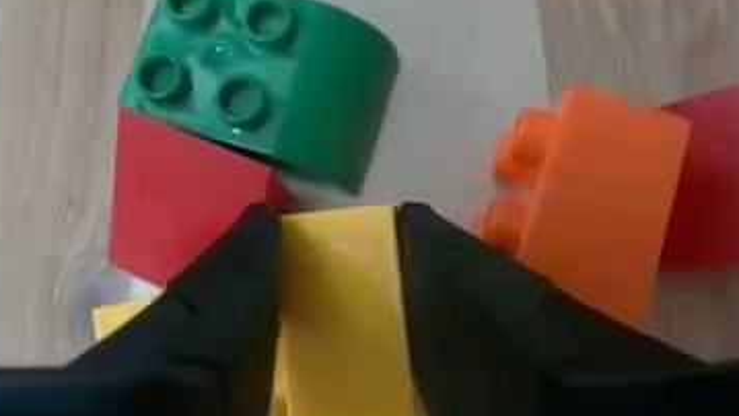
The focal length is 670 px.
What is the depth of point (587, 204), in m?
0.107
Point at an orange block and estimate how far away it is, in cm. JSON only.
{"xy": [587, 155], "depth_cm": 10.9}
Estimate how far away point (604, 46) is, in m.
0.140
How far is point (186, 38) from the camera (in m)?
0.119
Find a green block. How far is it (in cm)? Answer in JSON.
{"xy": [262, 73], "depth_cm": 11.6}
